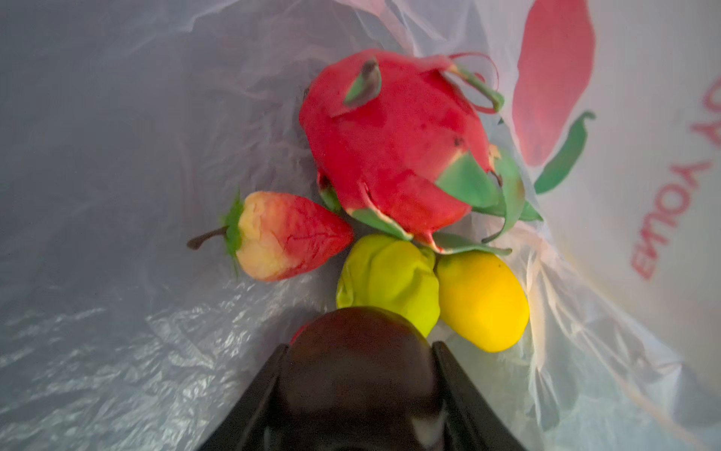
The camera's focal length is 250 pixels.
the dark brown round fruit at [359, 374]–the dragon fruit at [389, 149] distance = 9 cm
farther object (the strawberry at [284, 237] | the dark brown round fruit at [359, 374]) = the strawberry
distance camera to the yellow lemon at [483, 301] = 17 cm
